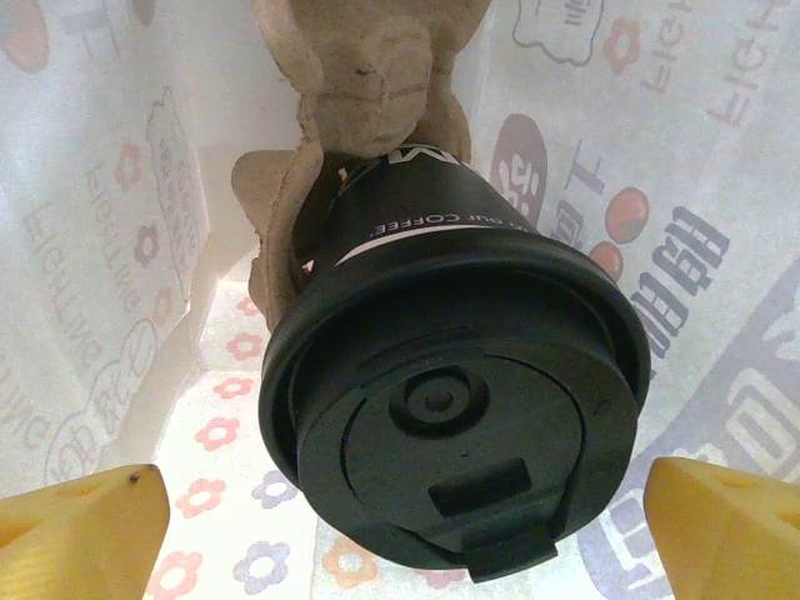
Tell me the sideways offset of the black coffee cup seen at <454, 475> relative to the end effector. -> 0.4 in to the right.
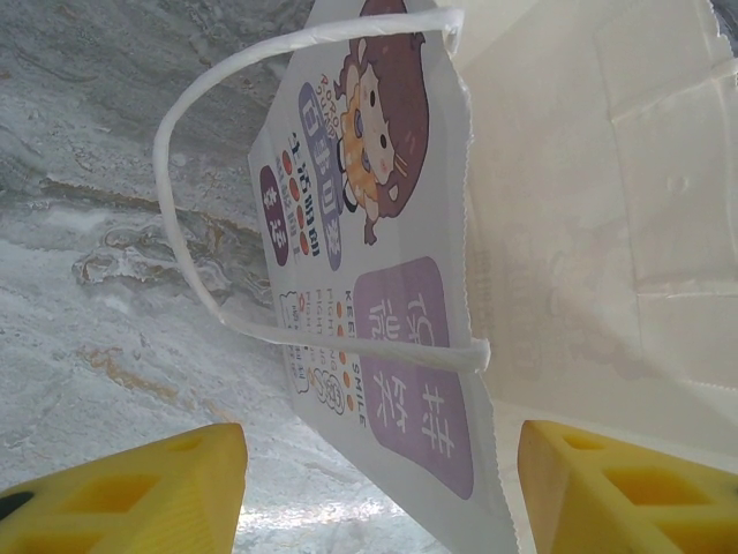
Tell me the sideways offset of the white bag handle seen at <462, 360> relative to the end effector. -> 0.7 in to the right.
